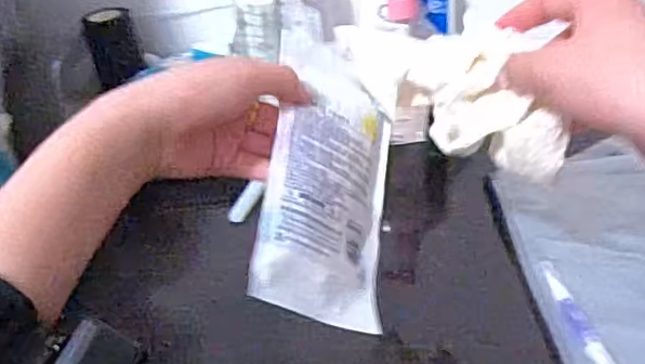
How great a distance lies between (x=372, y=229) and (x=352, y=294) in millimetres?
47

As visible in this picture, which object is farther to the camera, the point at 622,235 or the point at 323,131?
the point at 622,235

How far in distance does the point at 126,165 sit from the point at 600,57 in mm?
221

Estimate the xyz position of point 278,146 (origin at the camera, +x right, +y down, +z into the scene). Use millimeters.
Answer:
(-25, -20, 369)

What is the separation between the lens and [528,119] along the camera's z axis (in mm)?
335

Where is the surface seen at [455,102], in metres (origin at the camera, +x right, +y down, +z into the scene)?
(0.074, -0.045, 0.365)

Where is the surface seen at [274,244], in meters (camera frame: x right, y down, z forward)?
(-0.026, 0.033, 0.348)

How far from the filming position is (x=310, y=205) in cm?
36.7

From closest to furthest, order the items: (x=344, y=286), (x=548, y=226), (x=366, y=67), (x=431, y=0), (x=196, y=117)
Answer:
(x=196, y=117) < (x=344, y=286) < (x=366, y=67) < (x=548, y=226) < (x=431, y=0)

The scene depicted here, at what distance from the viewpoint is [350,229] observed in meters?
0.39

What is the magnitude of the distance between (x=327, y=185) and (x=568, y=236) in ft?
0.68

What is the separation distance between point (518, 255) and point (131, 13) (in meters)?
0.43

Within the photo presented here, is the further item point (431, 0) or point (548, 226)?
point (431, 0)

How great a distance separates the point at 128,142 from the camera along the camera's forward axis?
12.30 inches

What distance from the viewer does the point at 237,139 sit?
15.52 inches

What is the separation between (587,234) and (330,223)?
0.22 m

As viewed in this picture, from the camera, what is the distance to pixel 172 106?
33.2cm

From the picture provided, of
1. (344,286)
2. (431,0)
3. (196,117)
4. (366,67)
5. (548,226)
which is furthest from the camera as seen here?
(431,0)

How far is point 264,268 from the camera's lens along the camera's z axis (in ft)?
1.12

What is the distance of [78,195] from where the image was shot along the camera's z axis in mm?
287

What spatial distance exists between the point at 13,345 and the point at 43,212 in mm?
55

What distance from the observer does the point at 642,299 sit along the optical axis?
41.9 cm

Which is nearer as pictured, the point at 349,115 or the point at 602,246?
the point at 349,115
